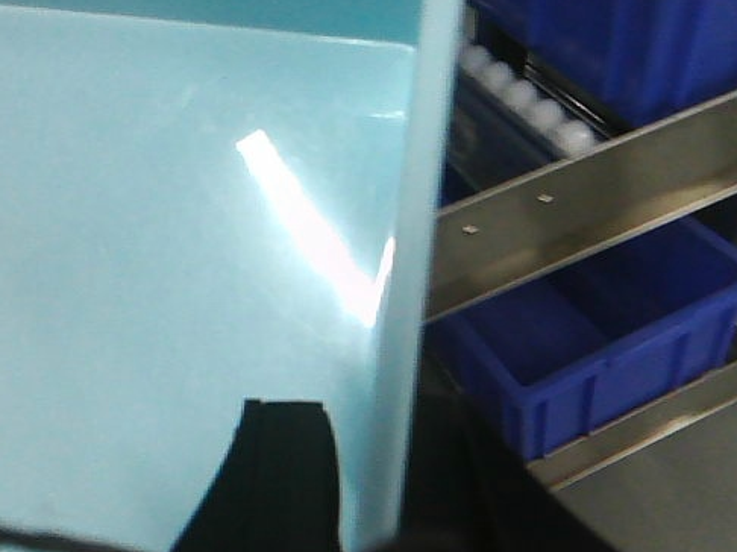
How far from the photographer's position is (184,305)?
0.192 meters

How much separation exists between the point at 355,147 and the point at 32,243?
0.087 m

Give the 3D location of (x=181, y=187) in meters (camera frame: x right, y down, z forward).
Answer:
(-0.048, -0.023, 0.192)

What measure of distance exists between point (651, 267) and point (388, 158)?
2.843 feet

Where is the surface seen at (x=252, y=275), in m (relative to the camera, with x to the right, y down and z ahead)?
(-0.030, 0.000, 0.193)

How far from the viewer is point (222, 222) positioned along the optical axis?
192 mm

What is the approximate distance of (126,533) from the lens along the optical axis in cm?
18.7

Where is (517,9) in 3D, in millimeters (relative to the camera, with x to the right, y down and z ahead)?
(122, -218, 616)

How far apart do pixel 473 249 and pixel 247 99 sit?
1.184ft

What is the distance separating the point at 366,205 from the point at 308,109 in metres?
0.029

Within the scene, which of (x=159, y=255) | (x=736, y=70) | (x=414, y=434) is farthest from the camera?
(x=736, y=70)

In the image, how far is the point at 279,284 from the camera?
0.633 feet

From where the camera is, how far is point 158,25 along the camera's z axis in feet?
0.682

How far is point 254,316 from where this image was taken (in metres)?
0.193

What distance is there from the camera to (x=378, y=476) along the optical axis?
9.6cm

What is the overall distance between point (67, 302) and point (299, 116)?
76 mm

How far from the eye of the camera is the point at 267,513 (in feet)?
0.278

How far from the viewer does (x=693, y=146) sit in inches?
21.66

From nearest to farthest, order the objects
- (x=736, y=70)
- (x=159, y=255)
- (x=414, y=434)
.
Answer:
(x=414, y=434), (x=159, y=255), (x=736, y=70)

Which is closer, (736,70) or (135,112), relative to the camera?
(135,112)

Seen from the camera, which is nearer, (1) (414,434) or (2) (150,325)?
(1) (414,434)

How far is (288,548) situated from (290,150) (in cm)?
12.9
